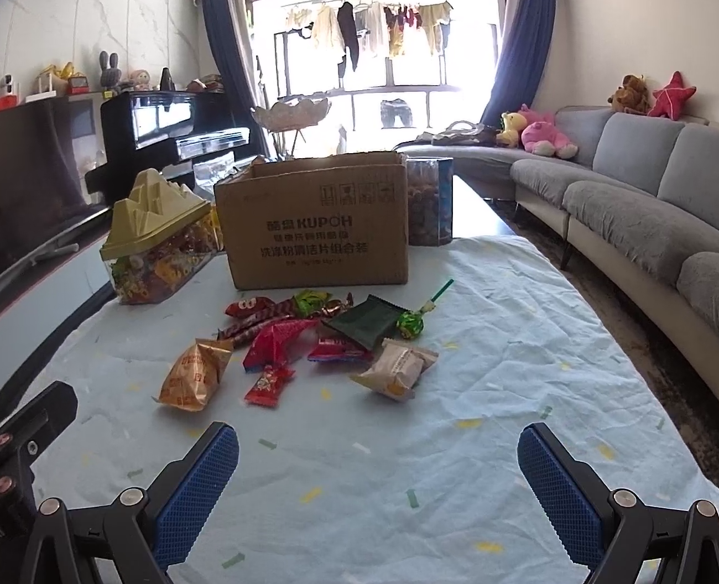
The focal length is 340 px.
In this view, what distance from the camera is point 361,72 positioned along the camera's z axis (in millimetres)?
3510

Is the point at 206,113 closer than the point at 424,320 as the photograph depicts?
No

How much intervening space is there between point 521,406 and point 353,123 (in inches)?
173.38

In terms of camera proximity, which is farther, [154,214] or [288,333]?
[154,214]

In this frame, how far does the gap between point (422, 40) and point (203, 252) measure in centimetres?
353.2

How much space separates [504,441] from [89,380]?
1.389 feet

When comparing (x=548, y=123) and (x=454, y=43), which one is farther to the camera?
(x=454, y=43)

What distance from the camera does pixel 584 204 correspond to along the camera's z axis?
1.014m

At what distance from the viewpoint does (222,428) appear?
0.318ft

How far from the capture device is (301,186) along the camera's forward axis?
14.55 inches

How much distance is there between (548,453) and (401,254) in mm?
337

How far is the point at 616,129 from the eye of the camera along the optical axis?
144.8 cm

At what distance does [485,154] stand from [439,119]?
92.95 inches

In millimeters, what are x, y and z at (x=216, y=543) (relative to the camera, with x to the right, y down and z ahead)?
(-89, 147, 149)

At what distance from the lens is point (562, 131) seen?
2065mm

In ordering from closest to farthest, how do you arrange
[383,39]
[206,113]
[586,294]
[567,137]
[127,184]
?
[586,294] < [127,184] < [567,137] < [206,113] < [383,39]

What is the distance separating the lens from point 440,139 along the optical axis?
203.9 cm

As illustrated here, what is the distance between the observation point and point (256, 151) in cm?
254.9

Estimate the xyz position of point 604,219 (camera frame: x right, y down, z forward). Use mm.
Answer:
(790, -257, 886)

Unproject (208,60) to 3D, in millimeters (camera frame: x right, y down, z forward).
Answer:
(-1406, -2171, 2389)

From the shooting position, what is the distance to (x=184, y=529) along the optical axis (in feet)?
0.204

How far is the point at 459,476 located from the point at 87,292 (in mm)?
1555

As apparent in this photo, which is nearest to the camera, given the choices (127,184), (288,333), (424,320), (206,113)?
(288,333)
